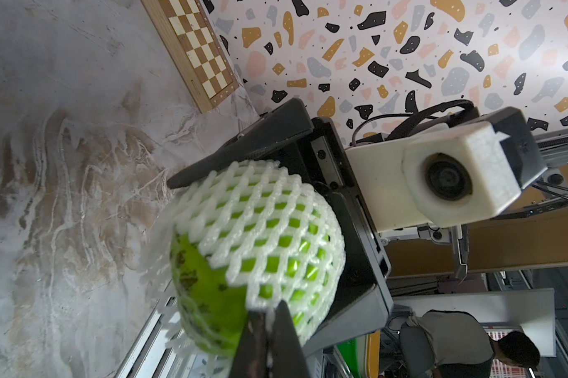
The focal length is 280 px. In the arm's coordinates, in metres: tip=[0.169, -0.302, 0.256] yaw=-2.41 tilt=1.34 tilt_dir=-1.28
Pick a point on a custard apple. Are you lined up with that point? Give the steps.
Custard apple: pixel (211, 296)
Where the gripper would land, going straight down: (196, 321)
Error right in the picture ≈ -0.012 m (measured in the arm's xy plane; from this camera angle, the point appears right of the landing spot)
Error up in the picture ≈ 0.005 m
Picture right, in the arm's axes = (cos(yaw), sin(yaw)) = (cos(-2.41), sin(-2.41)) = (-0.744, -0.668)
Picture up, in the arm's axes = (-sin(yaw), cos(yaw)) = (0.668, -0.744)
Move = error right × picture right + error up × picture up = -0.012 × (-0.744, -0.668) + 0.005 × (0.668, -0.744) = (0.012, 0.004) m
New position = tip + move = (0.169, -0.302) + (0.012, 0.004) = (0.181, -0.298) m
Length of the move = √(0.012² + 0.004²) = 0.013 m
Lined up (within 0.02 m)? 0.013 < 0.02, so yes
